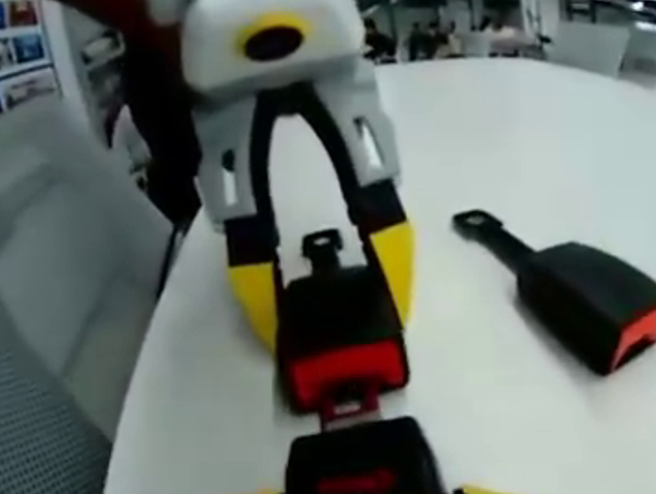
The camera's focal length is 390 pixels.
pixel (405,71)/pixel (542,404) farther from lens ... Pixel (405,71)
closer to viewer pixel (570,441) vs pixel (383,411) ... Pixel (570,441)
camera-to-pixel (183,493) distance ... 12.6 centimeters
pixel (294,359) to pixel (183,493) dist ... 7.3 centimeters
pixel (503,346) depth estimate ... 16.0 centimeters
pixel (294,359) distance from lens ... 14.4 centimeters
Euclidean distance pixel (405,71) to pixel (570,441) ... 128.3 centimeters
